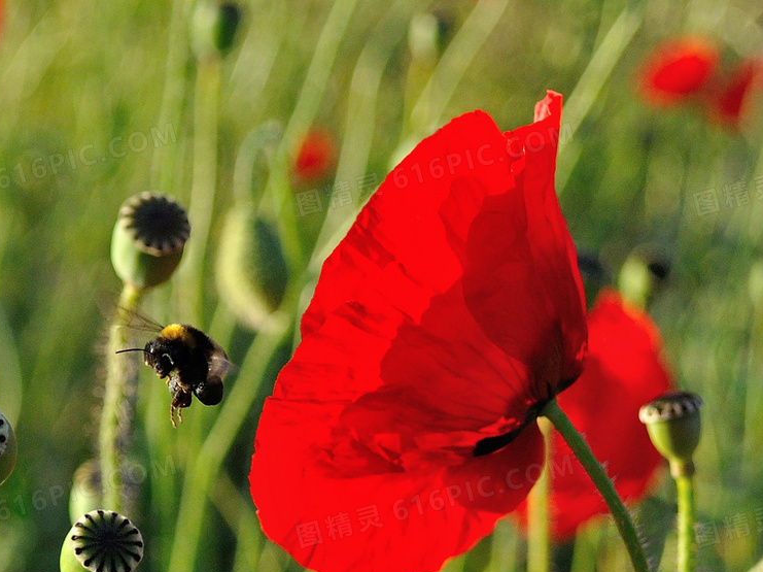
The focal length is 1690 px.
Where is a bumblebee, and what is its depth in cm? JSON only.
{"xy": [186, 366], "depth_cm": 26.0}
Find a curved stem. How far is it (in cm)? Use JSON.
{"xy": [614, 510], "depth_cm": 21.9}
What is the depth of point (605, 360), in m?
0.327
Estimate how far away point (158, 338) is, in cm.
25.9
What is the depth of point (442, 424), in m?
0.231
